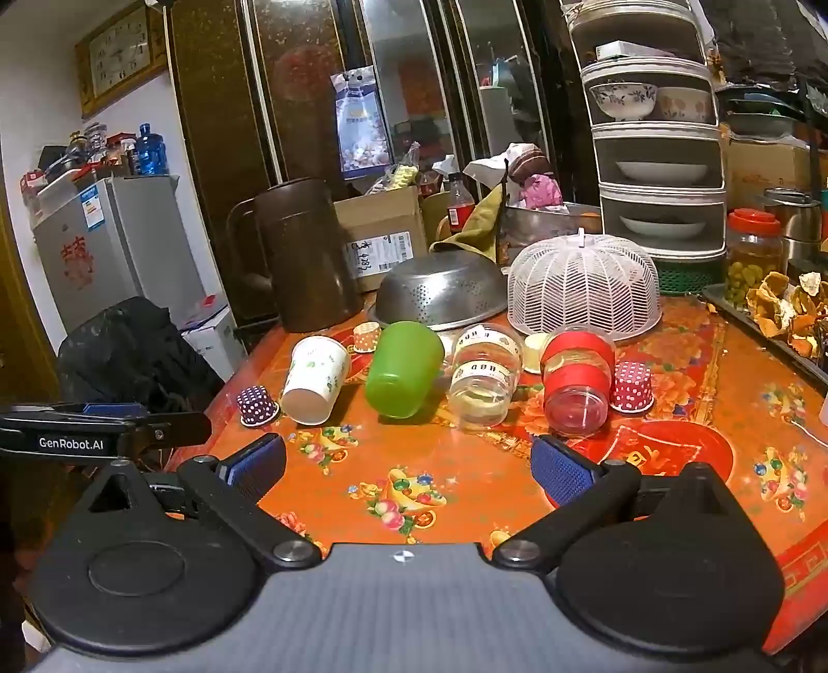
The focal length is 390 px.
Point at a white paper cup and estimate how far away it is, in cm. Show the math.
Location: (320, 361)
Opposite edges: (296, 421), (329, 338)
Size in pixels = √((329 − 296)² + (421 − 338)²) = 89 px
Physical size ≈ 9.5 cm
Distance from the camera = focal length × physical size / size in pixels = 390 × 9.5 / 89 = 41.6 cm
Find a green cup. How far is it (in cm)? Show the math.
Location: (409, 353)
Opposite edges: (388, 416), (420, 323)
Size in pixels = √((420 − 388)² + (416 − 323)²) = 98 px
Physical size ≈ 9.6 cm
Distance from the camera = focal length × physical size / size in pixels = 390 × 9.6 / 98 = 38.2 cm
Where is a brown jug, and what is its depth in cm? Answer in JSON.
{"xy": [311, 283], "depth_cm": 61.6}
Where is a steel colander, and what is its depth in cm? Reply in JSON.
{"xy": [453, 288], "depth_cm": 54.7}
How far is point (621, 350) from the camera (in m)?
0.389
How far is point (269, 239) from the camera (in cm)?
59.1
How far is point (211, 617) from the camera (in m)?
0.038
